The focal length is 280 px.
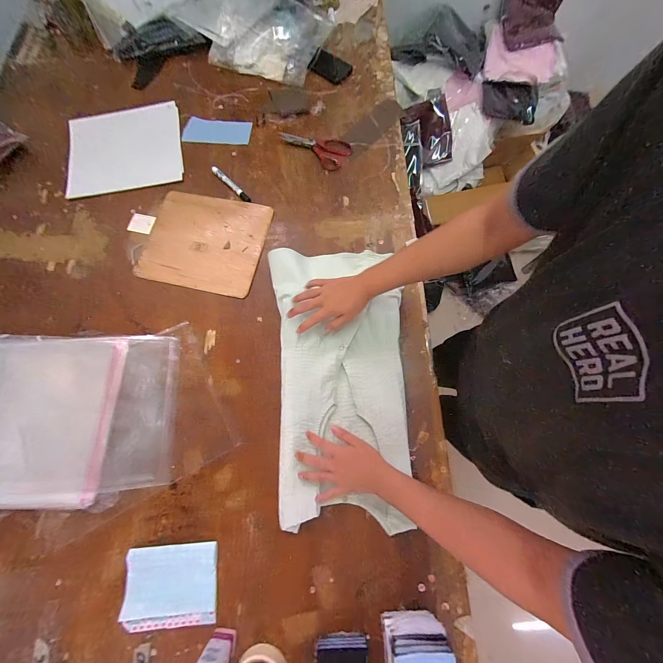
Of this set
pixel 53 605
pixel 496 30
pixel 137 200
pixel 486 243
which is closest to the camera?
pixel 486 243

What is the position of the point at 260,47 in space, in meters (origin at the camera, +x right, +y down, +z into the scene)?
(-0.198, -0.793, 0.778)

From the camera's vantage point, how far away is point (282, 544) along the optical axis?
0.52 metres

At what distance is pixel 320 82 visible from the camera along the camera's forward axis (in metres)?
0.79

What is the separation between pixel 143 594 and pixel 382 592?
41.7 centimetres

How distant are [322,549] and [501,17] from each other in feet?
6.43

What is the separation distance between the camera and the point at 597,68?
49.05 inches

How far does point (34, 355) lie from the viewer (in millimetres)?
582

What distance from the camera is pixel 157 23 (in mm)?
808

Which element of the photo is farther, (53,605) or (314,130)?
(314,130)

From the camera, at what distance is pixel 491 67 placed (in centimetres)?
114.2

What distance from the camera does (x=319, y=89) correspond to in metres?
0.79

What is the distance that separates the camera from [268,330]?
2.057 ft

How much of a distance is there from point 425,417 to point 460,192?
1.11 metres

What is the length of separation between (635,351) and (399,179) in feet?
2.17

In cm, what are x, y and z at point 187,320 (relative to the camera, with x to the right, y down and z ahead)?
(-32.7, -2.5, 63.0)

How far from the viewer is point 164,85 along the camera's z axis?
810 millimetres

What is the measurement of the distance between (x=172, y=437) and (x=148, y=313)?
0.936ft

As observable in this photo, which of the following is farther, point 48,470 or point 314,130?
point 314,130

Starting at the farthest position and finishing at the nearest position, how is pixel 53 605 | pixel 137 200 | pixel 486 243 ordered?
pixel 137 200 → pixel 53 605 → pixel 486 243

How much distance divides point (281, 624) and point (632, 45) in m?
2.30

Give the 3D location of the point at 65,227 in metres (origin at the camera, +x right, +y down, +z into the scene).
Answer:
(-0.658, -0.258, 0.689)

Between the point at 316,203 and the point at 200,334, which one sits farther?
the point at 316,203
